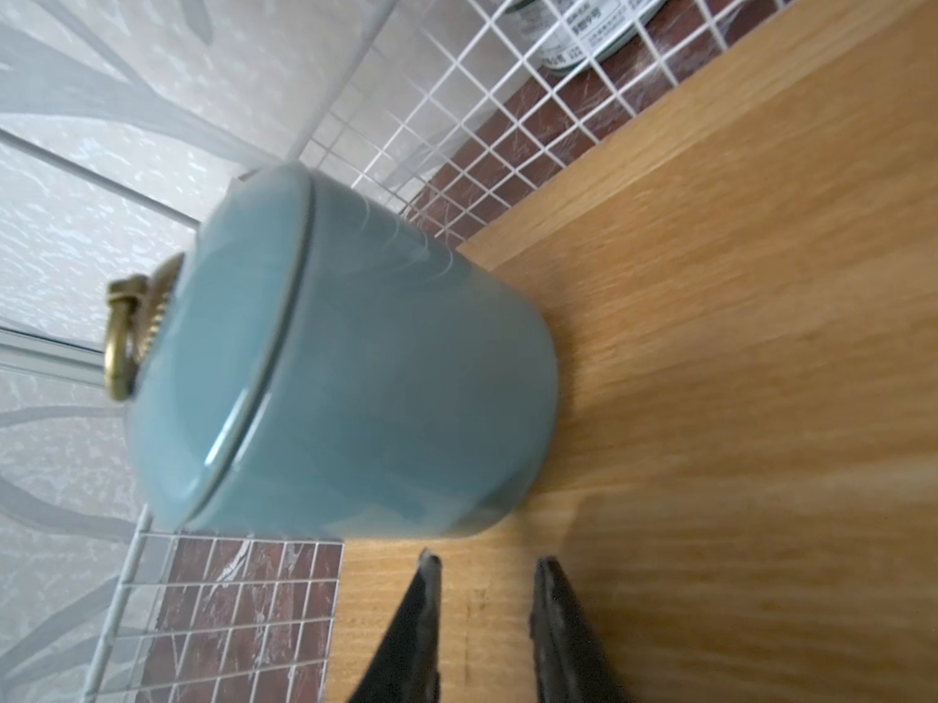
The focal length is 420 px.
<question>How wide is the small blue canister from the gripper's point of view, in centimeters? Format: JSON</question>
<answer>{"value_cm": 6.5}</answer>
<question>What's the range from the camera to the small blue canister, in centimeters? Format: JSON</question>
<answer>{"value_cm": 6.9}</answer>
